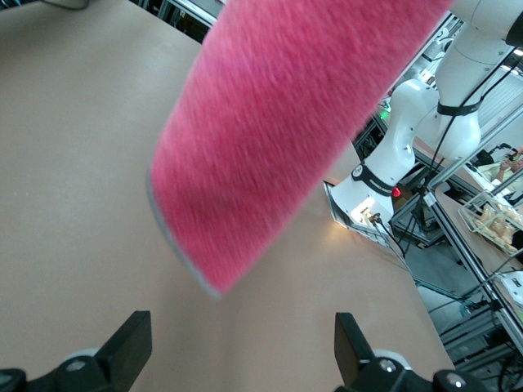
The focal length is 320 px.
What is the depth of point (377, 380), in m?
0.10
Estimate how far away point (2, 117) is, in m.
0.53
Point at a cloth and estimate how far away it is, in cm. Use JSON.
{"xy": [278, 131], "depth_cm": 15.4}
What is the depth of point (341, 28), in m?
0.14
